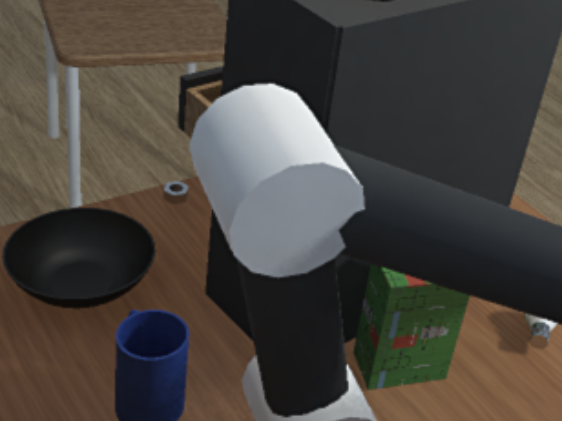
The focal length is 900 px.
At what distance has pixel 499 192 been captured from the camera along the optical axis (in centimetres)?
119.2

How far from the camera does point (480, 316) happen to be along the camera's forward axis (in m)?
1.206

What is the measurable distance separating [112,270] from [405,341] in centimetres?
40.3

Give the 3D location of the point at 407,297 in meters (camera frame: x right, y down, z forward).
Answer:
(0.143, 0.098, 1.002)

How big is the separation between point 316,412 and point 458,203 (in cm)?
24.8

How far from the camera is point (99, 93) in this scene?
2878 mm

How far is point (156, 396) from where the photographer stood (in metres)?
0.980

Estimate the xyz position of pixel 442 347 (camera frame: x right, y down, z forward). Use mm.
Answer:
(194, 164, 1068)

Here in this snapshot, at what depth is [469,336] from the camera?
1172 mm

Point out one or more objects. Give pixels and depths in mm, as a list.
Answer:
- mug (150, 379): 964 mm
- box (405, 330): 1034 mm

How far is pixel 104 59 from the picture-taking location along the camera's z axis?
212.2 centimetres

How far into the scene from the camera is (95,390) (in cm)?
105.3

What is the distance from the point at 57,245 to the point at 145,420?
318 millimetres

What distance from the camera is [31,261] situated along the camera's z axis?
1.190m
